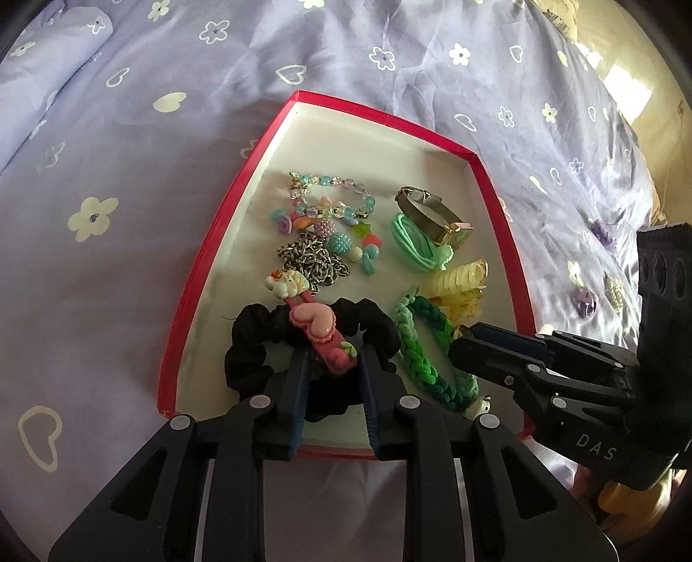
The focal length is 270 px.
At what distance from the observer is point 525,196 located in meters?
0.270

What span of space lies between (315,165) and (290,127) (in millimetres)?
62

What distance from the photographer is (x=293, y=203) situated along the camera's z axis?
16.8 centimetres

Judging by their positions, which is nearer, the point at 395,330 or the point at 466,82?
the point at 395,330

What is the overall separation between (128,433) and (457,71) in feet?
1.799

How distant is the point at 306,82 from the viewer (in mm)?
242

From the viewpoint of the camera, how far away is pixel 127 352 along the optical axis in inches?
4.07

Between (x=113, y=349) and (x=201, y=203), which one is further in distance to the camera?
(x=201, y=203)

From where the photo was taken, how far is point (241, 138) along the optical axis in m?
0.192

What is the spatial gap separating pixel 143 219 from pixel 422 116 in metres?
0.328

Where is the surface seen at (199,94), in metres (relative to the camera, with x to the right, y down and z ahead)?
(-0.143, -0.203, 0.204)

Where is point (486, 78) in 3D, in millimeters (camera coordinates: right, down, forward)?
(263, -354, 297)

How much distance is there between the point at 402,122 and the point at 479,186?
105 mm

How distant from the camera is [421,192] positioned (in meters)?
0.208

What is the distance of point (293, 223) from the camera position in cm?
16.2

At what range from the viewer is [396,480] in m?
0.112

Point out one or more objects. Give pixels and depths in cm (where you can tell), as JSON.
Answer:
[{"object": "pink heart clip", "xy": [322, 331], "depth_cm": 11.5}, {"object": "two-tone green braid", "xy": [422, 346], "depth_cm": 14.9}, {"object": "silver chain", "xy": [314, 260]}, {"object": "black scrunchie", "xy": [260, 342], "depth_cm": 11.9}, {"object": "red box", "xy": [190, 281], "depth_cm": 10.9}]

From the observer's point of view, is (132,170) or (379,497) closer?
(379,497)
